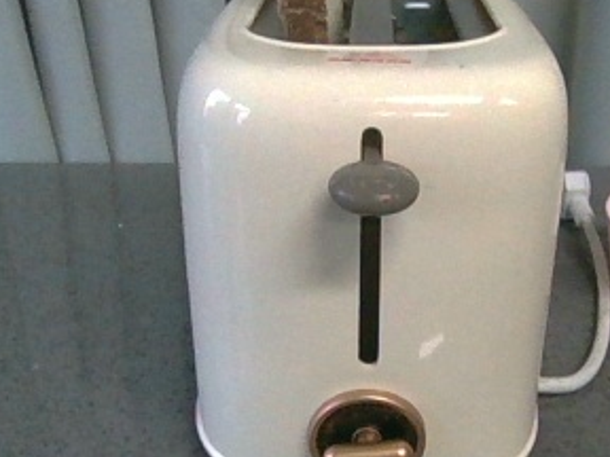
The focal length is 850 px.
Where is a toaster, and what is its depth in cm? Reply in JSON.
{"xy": [373, 174], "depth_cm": 22.4}
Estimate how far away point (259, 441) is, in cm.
29.2
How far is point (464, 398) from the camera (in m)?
0.281
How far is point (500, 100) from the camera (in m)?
0.240
